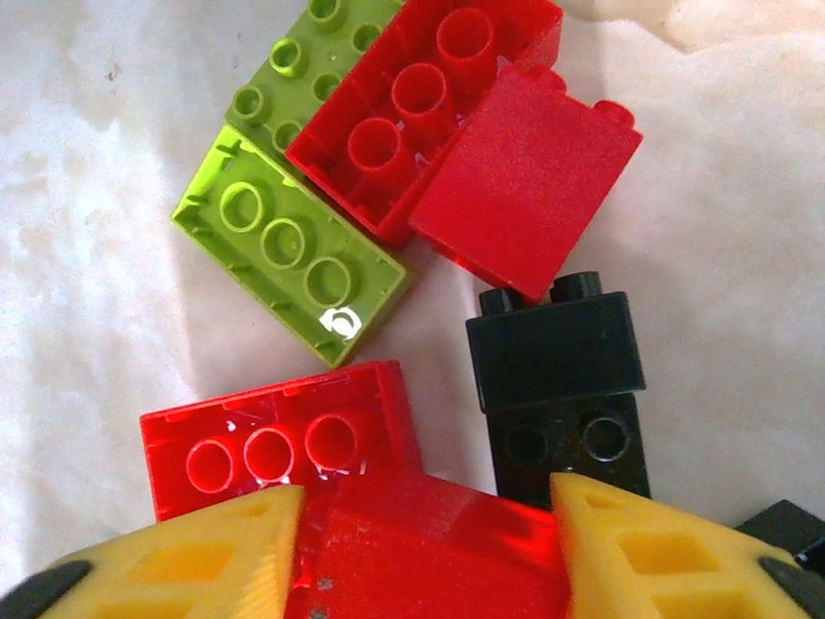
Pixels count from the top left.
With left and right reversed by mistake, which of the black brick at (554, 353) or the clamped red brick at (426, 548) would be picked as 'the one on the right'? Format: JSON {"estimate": "the clamped red brick"}
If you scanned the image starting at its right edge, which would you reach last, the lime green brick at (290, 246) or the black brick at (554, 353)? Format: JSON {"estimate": "the lime green brick"}
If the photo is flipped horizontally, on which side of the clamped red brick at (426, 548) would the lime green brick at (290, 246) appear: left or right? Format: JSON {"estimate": "right"}
